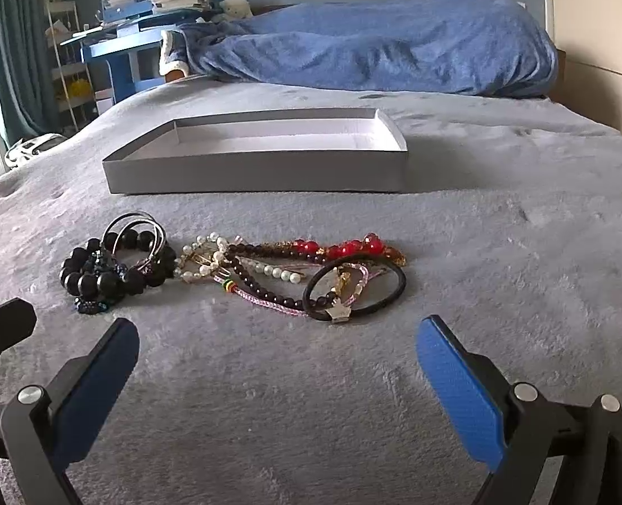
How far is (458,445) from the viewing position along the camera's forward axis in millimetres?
106

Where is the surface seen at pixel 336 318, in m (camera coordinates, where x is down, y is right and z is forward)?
(0.031, 0.012, 0.162)

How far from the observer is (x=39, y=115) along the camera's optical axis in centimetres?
148.8

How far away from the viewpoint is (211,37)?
3.557 ft

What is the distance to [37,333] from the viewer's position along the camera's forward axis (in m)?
0.142

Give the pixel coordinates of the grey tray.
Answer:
(256, 170)

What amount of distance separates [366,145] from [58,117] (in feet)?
7.149

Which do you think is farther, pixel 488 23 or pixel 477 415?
pixel 488 23

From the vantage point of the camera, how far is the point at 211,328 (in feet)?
0.524

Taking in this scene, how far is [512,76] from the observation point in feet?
2.690

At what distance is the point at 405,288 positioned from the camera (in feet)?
0.605

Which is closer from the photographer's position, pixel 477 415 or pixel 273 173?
pixel 477 415

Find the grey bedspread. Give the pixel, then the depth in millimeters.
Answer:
[532,263], 194 millimeters

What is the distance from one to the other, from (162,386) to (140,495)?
0.051 metres

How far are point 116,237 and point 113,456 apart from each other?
0.175 m

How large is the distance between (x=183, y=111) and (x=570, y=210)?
72.4cm

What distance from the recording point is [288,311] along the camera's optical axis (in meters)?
0.172

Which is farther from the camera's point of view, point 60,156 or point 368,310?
point 60,156

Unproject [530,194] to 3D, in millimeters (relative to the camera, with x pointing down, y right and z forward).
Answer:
(-51, 218, 287)
